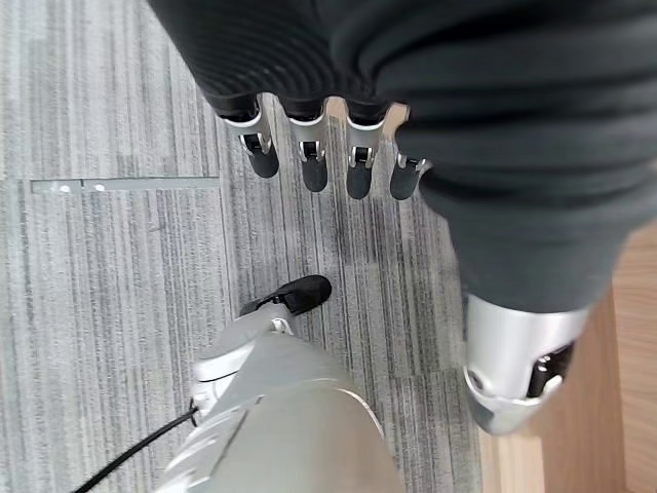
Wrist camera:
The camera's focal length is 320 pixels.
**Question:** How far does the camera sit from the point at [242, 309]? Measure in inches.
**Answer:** 23.8

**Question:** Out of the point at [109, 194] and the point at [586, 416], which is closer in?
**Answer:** point at [109, 194]

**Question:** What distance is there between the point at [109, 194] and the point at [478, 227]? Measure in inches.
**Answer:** 26.6

